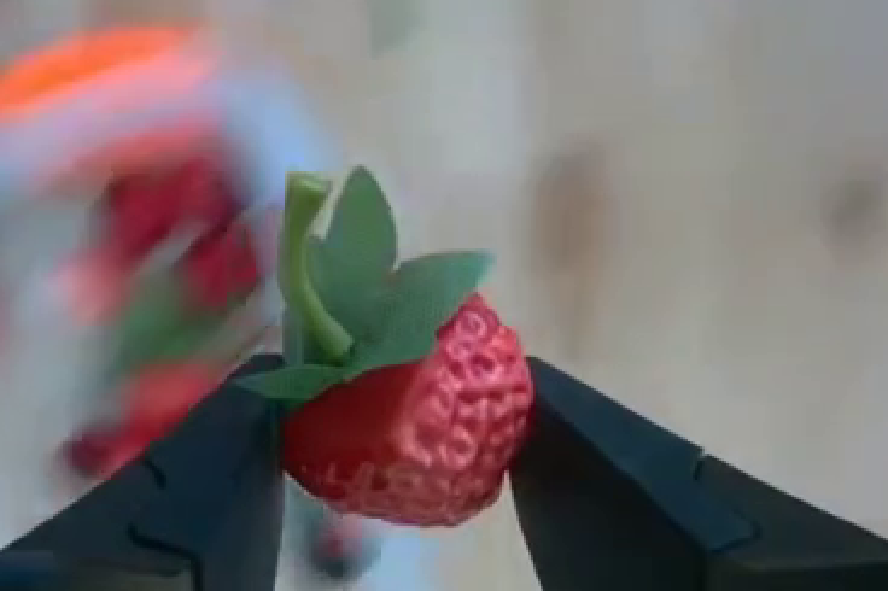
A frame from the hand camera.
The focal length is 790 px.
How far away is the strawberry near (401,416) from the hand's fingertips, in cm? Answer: ~2.5 centimetres
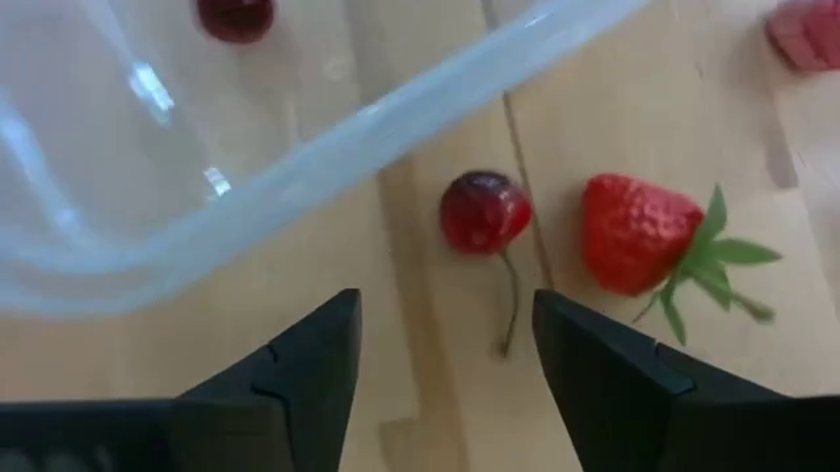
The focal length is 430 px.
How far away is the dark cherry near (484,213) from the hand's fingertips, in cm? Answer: ~2.8 centimetres
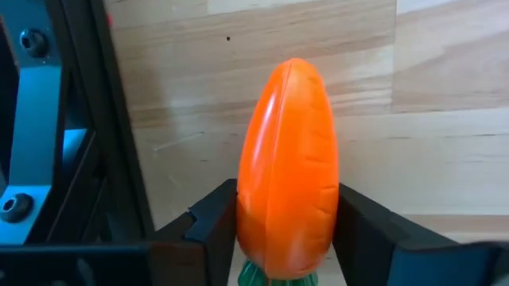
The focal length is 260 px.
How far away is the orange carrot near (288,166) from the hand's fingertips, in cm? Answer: ~3.4 centimetres
